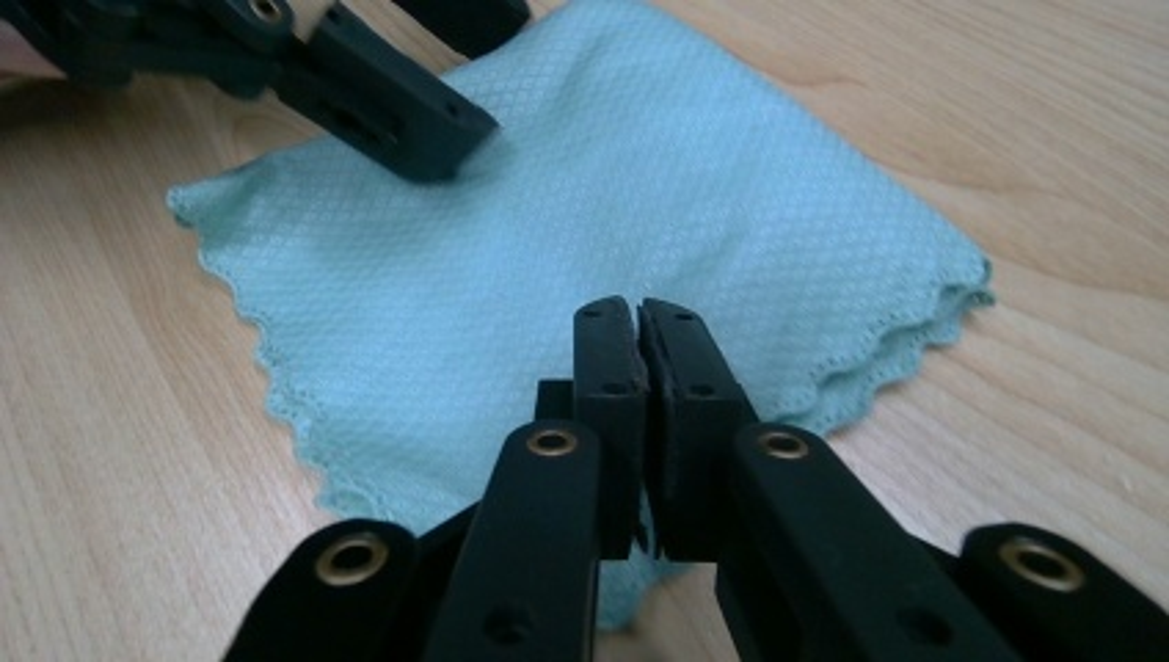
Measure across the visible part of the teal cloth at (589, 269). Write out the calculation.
Real size ≈ 13.2 cm
Opposite edges: (280, 415), (849, 147)
Apparent size = √((849 - 280)² + (415 - 147)²) = 629 px
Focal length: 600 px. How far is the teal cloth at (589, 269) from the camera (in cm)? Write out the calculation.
Depth = focal length × real size / apparent size = 600 × 13.2 / 629 = 12.6 cm
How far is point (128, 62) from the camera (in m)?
0.098
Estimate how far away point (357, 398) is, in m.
0.120
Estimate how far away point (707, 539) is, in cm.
7.4
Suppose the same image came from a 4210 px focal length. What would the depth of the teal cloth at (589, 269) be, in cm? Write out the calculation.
Depth = focal length × real size / apparent size = 4210 × 13.2 / 629 = 88.3 cm
